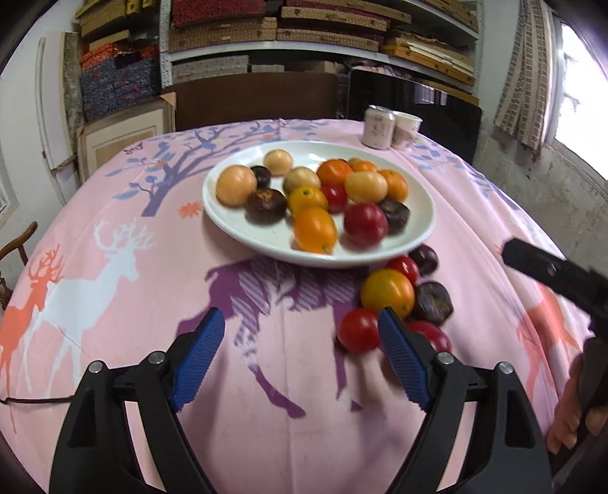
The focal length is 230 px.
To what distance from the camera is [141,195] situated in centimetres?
27.6

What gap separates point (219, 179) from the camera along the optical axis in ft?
0.733

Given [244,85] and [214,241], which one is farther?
[244,85]

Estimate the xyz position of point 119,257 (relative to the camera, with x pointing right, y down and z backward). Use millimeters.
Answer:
(-186, 7, -189)

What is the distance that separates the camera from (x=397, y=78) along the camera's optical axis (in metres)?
0.877

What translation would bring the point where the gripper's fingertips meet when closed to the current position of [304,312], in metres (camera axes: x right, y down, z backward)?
(0.003, 0.010, -0.036)

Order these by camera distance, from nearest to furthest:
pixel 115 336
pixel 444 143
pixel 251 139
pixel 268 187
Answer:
pixel 115 336 → pixel 268 187 → pixel 251 139 → pixel 444 143

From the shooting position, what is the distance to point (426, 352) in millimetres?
75

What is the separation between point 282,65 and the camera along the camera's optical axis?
0.927 meters

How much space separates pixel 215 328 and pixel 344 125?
609 millimetres

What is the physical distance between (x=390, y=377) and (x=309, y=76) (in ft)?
4.040

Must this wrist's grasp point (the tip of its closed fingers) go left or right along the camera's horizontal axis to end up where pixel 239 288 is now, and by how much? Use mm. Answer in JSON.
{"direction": "left", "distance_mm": 48}

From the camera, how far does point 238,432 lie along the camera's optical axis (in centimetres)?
10.1

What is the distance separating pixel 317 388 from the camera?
0.126 m

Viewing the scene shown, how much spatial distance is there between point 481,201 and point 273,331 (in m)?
0.374

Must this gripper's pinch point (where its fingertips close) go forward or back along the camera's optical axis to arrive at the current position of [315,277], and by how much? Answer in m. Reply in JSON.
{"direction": "forward", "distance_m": 0.060}

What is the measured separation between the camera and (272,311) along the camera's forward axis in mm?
166

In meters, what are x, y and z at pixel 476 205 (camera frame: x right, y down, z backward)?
(0.277, -0.071, -0.288)

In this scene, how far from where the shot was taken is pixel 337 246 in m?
0.206

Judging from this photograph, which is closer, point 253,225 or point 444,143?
point 253,225

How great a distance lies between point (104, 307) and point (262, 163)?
264 millimetres

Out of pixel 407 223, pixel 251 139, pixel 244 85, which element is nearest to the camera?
pixel 407 223

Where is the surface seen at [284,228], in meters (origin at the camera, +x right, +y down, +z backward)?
(-0.015, -0.020, -0.220)

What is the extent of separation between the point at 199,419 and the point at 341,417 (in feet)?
0.280

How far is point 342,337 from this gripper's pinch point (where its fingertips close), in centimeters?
3.3

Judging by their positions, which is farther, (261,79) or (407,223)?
(261,79)

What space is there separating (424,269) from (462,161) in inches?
17.34
